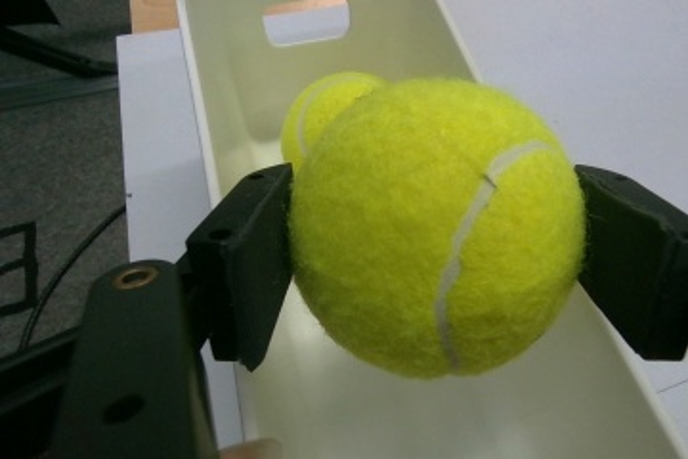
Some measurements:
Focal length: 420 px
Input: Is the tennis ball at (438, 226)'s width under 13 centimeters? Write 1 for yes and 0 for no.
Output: 1
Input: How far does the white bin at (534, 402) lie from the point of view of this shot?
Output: 0.159 meters
